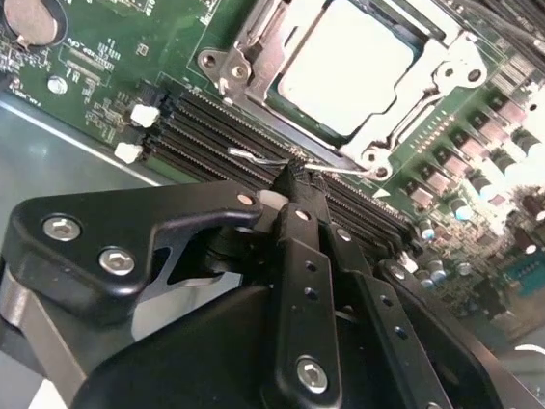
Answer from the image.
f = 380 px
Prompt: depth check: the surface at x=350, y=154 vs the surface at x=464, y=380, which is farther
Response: surface at x=350, y=154

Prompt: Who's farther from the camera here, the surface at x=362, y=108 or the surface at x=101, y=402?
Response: surface at x=362, y=108

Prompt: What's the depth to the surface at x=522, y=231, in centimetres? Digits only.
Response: 19.9

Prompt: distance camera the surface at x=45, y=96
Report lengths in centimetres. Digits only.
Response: 17.2

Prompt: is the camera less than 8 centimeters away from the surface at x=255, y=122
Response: no

